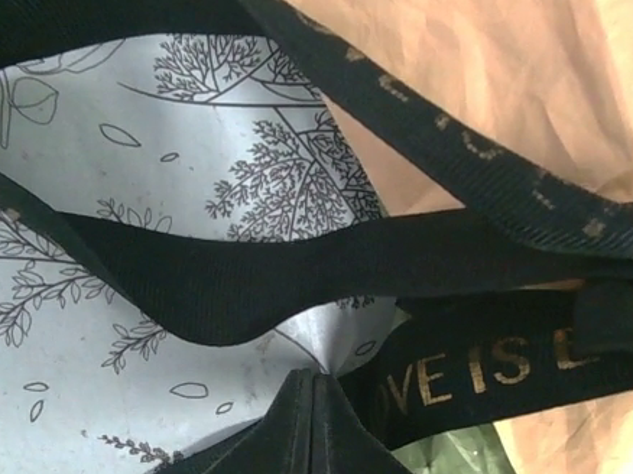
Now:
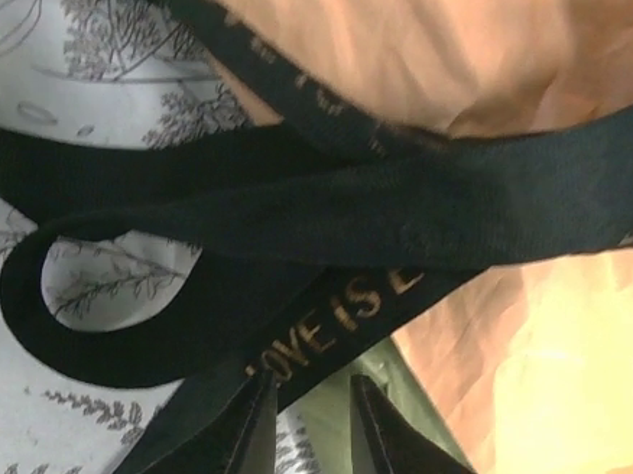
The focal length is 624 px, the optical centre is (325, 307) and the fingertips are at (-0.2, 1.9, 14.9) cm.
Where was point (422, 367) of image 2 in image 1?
[525, 461]
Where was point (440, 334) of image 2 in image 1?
[549, 427]
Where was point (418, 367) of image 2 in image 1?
[520, 460]
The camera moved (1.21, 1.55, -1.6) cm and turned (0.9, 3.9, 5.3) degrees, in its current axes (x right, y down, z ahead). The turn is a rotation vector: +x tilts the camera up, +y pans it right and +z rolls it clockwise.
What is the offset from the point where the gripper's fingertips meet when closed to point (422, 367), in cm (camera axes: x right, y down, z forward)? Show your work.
Match in image 1: (525, 461)
Lens distortion: small
With the camera's turn undone = (525, 461) rotated by (-0.9, -3.9, -5.3) degrees = (493, 451)
Shift in y = 451 - 367 = 84 px
Pixels from centre = 451 - 307 = 144 px
Depth = (focal length · move down - pixels from centre · move ahead) / shift = (624 · 1.55 - 144 · (-1.6)) / 84 = (967.2 - (-230.4)) / 84 = 1197.6 / 84 = 14.3 cm
Right of the camera = (x - centre x) · depth / focal length = (422 - 325) · 14.3 / 624 = 2.2 cm
Down from the camera = (y - centre y) · depth / focal length = (367 - 307) · 14.3 / 624 = 1.4 cm
From the fingertips = (right, down, depth) - fingertips = (2.2, 1.4, 14.3) - (-0.2, 1.9, 14.9) = (2.4, -0.5, -0.6) cm
Would closing now pinch that exact spot? maybe
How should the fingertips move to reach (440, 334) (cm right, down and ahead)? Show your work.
Match in image 1: (549, 427)
Lens distortion: small
With the camera's turn undone = (549, 427) rotated by (-0.9, -3.9, -5.3) degrees = (513, 416)
Shift in y = 416 - 334 = 82 px
Pixels from centre = 416 - 307 = 109 px
Depth = (focal length · move down - pixels from centre · move ahead) / shift = (624 · 1.55 - 109 · (-1.6)) / 82 = (967.2 - (-174.4)) / 82 = 1141.6 / 82 = 13.9 cm
Right of the camera = (x - centre x) · depth / focal length = (440 - 325) · 13.9 / 624 = 2.6 cm
Down from the camera = (y - centre y) · depth / focal length = (334 - 307) · 13.9 / 624 = 0.6 cm
From the fingertips = (right, down, depth) - fingertips = (2.6, 0.6, 13.9) - (-0.2, 1.9, 14.9) = (2.8, -1.3, -1.0) cm
Would closing now pinch that exact spot? maybe
